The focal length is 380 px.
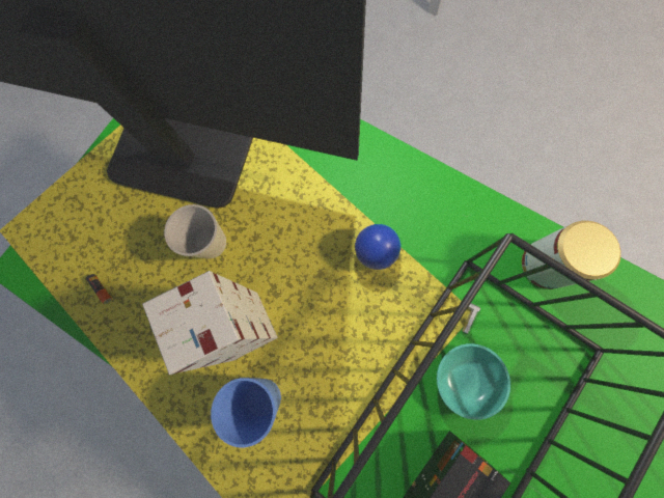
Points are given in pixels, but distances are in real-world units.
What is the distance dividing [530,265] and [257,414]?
0.440m

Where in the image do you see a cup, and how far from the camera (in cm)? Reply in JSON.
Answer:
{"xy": [245, 411], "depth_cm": 52.3}

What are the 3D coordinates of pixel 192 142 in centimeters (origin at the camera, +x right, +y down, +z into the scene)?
(-23.2, -17.6, 62.5)

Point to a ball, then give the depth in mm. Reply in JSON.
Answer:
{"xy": [378, 246], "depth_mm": 514}

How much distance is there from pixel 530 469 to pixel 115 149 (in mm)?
783

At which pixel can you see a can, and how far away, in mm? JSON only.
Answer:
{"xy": [575, 252], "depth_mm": 457}

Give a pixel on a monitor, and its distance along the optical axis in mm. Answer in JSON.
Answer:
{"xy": [196, 80], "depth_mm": 408}

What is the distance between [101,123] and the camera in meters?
1.638

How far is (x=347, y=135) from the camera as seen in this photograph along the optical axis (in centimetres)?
43.8

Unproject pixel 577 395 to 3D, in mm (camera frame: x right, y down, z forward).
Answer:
(333, 199, 512)

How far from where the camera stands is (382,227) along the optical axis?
20.78 inches

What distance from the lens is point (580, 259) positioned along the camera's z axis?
1.493ft

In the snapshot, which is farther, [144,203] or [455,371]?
[144,203]

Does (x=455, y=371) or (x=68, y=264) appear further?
(x=68, y=264)

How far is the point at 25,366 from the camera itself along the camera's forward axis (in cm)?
142.0

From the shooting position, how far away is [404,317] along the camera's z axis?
0.556 meters

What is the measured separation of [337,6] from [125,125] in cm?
37.6

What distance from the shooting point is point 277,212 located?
1.975 feet

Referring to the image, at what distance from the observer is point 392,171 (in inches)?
23.99

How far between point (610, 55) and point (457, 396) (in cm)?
179.3

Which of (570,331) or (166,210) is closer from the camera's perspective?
(570,331)
